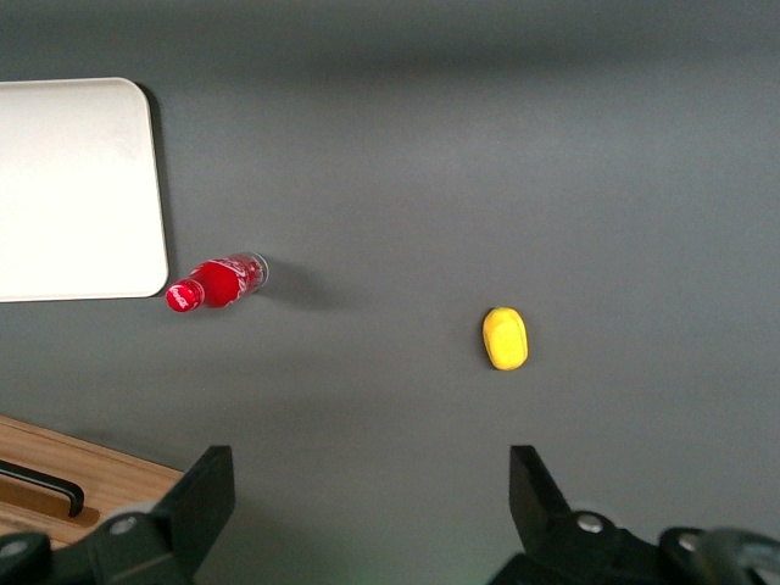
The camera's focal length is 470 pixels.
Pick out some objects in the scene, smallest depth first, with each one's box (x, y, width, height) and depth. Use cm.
- red soda bottle: [166, 252, 102, 60], 46.3 cm
- yellow oval object: [483, 307, 45, 63], 56.8 cm
- white tray: [0, 78, 168, 224], 59.3 cm

